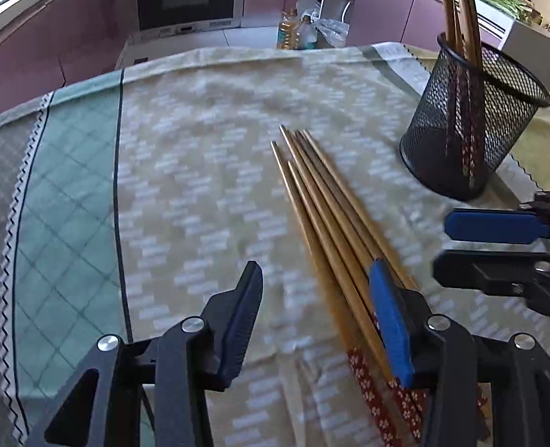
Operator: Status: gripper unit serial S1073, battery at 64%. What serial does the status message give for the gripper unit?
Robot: S1073
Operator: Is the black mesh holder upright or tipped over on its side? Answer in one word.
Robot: Upright
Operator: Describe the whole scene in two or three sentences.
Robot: Several chopstick-like sticks lie side by side on a table covered with a patterned cloth, with a black mesh holder containing more sticks at the upper right. Black gripper fingers, some with blue parts, reach in from the bottom and right edges. Purple cabinet fronts and a bottle can be seen in the background.
Operator: Which one's nearer, the spot at x=260, y=259 or the spot at x=451, y=188?
Robot: The spot at x=260, y=259
Operator: Estimate how far from the lens the patterned tablecloth at x=192, y=169 is. Report lengths in cm. No need to be exact.
Robot: 19 cm
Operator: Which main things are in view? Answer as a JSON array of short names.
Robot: ["chopstick-like sticks", "black mesh holder", "patterned tablecloth", "gripper fingers", "bottle", "purple cabinets"]
